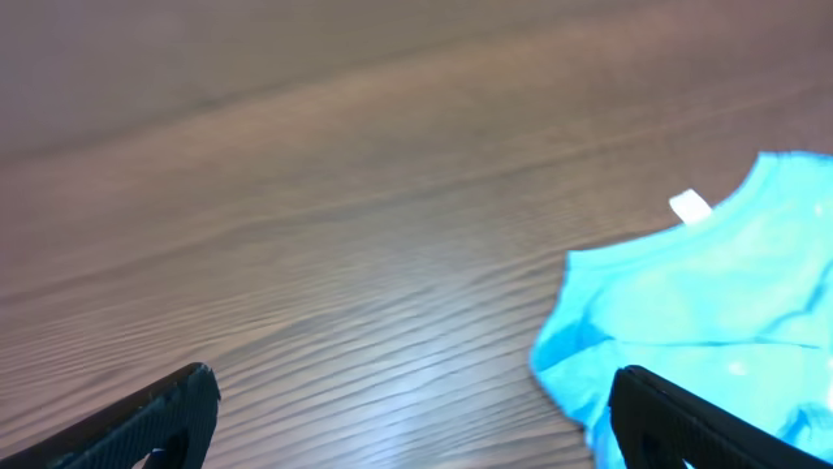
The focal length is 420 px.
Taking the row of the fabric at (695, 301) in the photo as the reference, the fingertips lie below it.
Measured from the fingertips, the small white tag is 347 millimeters away.
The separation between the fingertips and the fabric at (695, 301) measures 307 millimeters.
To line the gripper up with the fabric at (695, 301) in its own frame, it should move 211 millimeters to the right and 107 millimeters down.
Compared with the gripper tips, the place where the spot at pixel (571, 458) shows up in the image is lower.
